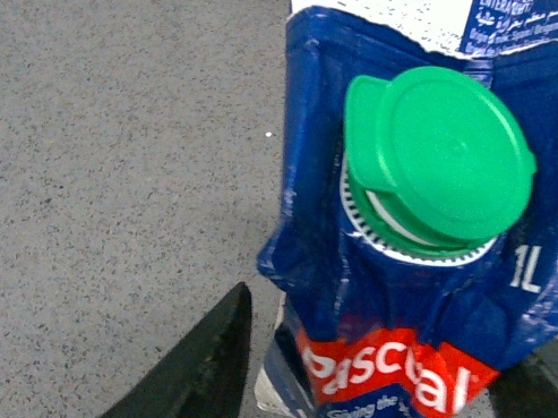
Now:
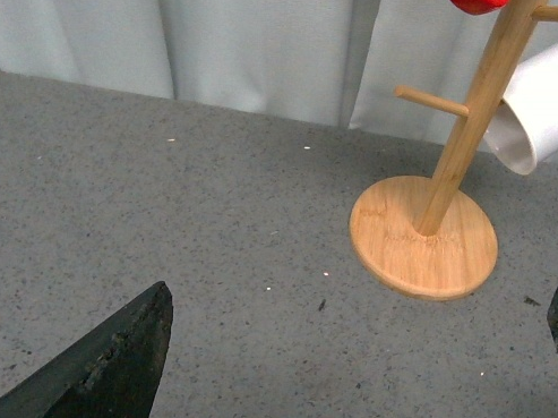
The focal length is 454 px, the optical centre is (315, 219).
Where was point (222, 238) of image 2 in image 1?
[232, 65]
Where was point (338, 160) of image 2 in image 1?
out of view
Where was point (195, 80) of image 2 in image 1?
out of view
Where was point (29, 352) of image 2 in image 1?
[66, 184]
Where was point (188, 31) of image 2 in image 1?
out of view
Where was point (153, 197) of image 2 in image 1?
[149, 37]
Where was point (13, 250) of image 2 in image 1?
[16, 101]
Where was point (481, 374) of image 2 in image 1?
hidden
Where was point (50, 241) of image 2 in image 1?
[53, 89]
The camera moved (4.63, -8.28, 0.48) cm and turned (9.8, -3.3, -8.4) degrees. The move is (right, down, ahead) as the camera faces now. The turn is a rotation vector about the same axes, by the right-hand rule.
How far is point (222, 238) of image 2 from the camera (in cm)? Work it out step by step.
Same point in image 1: (232, 65)
Lens distortion: small
With the camera's turn undone = (232, 65) rotated by (-9.8, 3.3, 8.4) degrees = (278, 140)
Parallax in y = 140 - 238 = -98 px
Pixels from centre = 140 - 219 = -79 px
Depth = (focal length * move down - pixels from centre * move ahead) / parallax = (454 * (-8.28) - (-79) * 0.48) / (-98) = (-3759.12 - (-37.92)) / (-98) = -3721.2 / (-98) = 38.0 cm
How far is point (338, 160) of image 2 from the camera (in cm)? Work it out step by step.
Same point in image 1: out of view, so can't triangulate
Estimated depth ≈ 45.8 cm
